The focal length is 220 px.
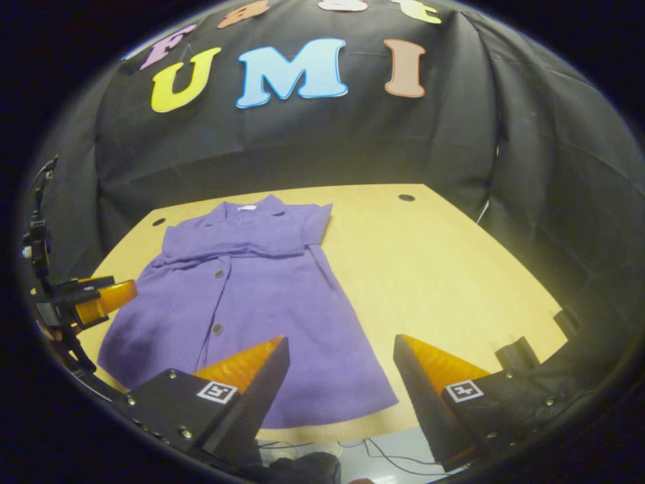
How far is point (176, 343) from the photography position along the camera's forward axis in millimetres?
222

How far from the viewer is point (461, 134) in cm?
58.1

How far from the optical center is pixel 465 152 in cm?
61.6

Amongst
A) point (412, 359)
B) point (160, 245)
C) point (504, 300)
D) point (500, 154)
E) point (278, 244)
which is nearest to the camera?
point (412, 359)

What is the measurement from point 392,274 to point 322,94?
0.615 metres

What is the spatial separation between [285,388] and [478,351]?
0.818 feet

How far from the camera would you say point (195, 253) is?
398 millimetres

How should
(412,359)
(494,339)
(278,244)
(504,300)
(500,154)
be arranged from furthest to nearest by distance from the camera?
(500,154), (278,244), (504,300), (494,339), (412,359)

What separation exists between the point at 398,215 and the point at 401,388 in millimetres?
470

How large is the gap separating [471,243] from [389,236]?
200 mm

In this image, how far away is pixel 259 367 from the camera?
0.097 m

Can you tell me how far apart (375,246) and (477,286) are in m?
0.220

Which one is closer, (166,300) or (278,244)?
(166,300)

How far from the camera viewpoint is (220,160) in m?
0.645

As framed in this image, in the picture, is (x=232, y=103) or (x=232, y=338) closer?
(x=232, y=338)

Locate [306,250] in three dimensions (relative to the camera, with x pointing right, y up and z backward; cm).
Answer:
(-3.1, -1.9, -42.0)

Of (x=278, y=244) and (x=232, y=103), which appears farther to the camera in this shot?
(x=232, y=103)

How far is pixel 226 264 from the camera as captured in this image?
14.64 inches

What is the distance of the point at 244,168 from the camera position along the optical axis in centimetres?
67.3

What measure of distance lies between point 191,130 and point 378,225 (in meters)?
0.723

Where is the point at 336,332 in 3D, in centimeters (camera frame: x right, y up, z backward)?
(1.7, -13.2, -25.6)

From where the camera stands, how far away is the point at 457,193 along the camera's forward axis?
71.9 cm

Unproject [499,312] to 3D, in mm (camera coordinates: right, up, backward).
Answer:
(279, -128, -239)
